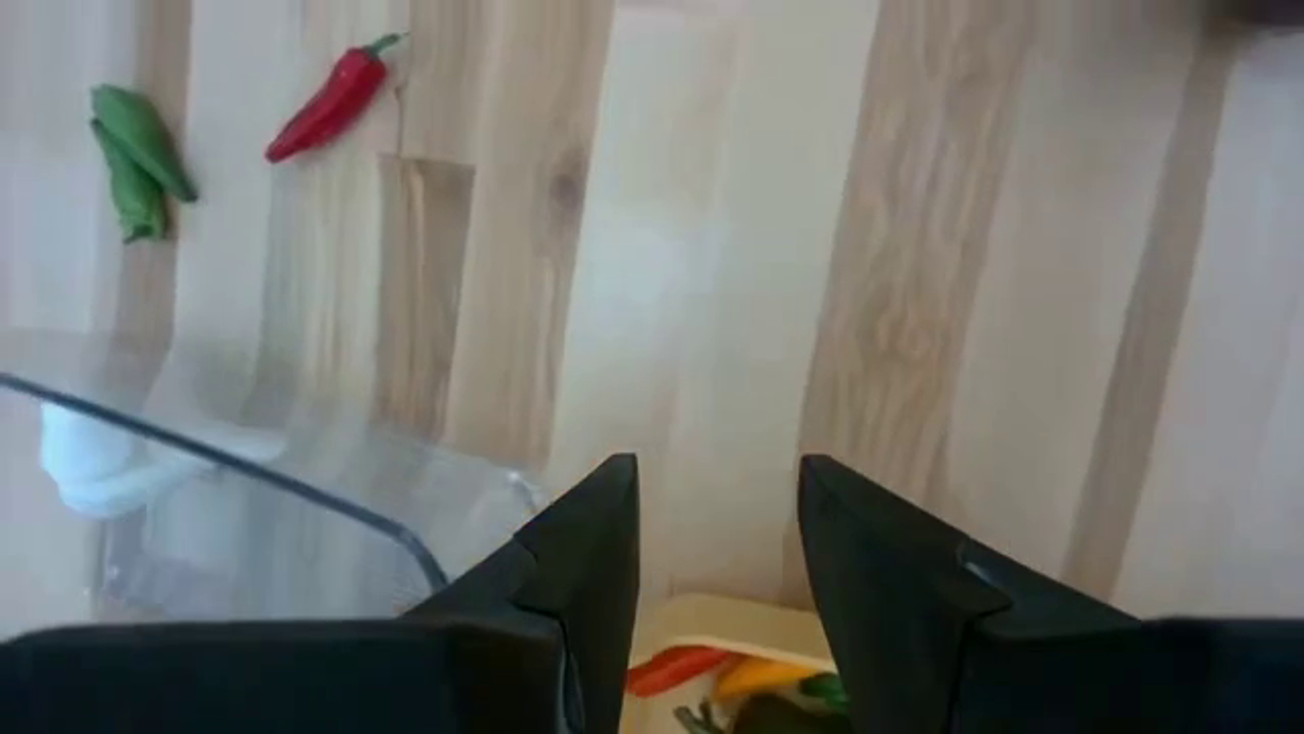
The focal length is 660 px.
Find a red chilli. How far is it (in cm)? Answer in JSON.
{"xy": [333, 111], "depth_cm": 24.1}
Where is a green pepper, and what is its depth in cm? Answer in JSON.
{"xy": [129, 119], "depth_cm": 25.9}
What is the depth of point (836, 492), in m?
0.09
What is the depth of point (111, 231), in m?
0.28
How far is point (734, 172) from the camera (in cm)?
22.1
